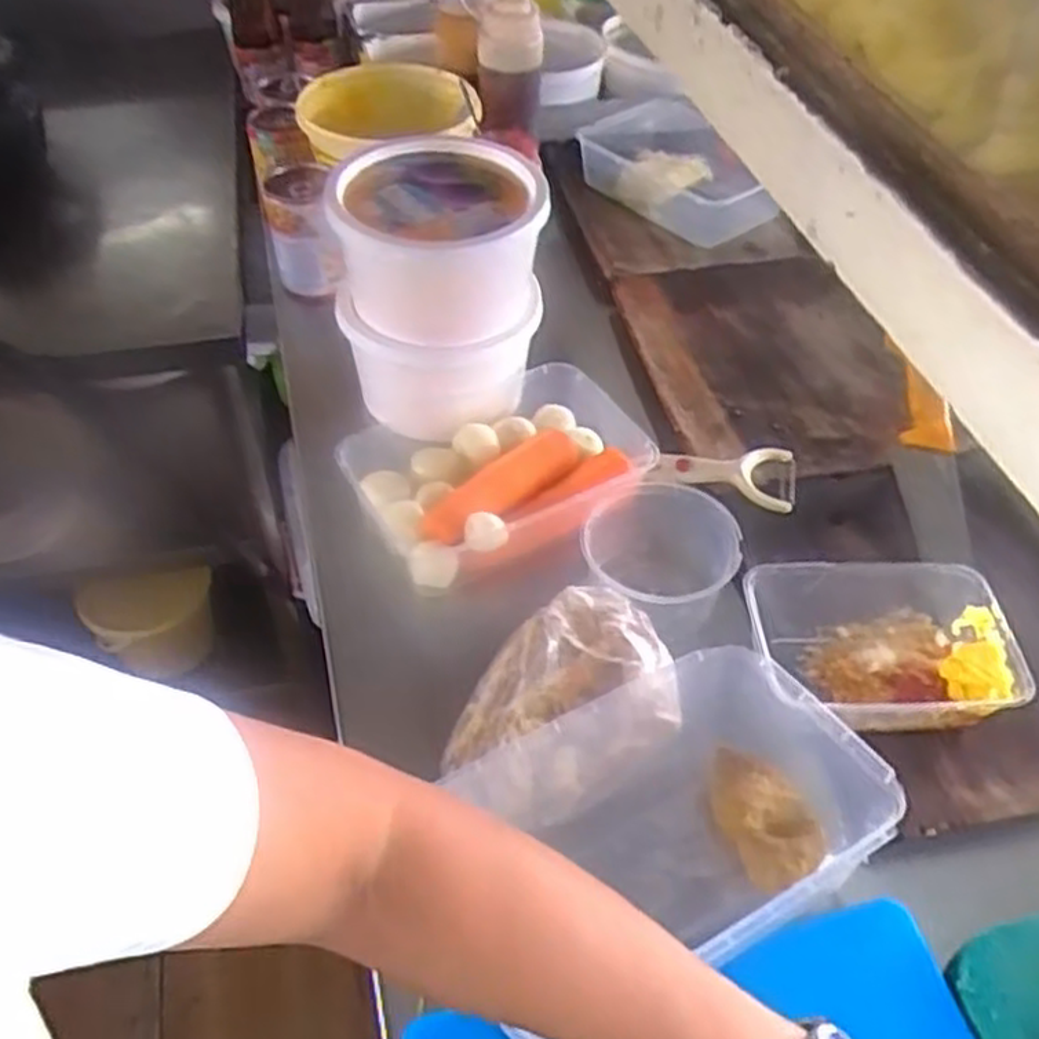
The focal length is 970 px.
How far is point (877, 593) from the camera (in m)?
0.651
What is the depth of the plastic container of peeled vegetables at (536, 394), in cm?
79.4
